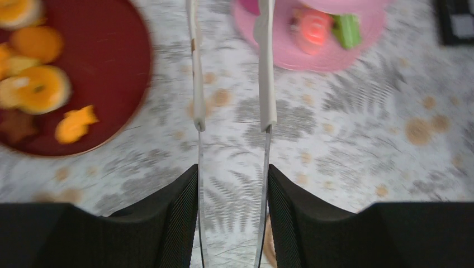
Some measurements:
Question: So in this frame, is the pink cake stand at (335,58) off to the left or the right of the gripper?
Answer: right

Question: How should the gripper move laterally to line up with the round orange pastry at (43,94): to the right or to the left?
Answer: left

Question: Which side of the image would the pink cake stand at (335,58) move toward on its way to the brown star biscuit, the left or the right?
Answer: left

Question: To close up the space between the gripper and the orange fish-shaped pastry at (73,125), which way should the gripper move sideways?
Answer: left

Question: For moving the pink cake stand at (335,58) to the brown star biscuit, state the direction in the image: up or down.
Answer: down

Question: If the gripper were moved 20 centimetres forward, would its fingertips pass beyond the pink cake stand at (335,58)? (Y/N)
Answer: N

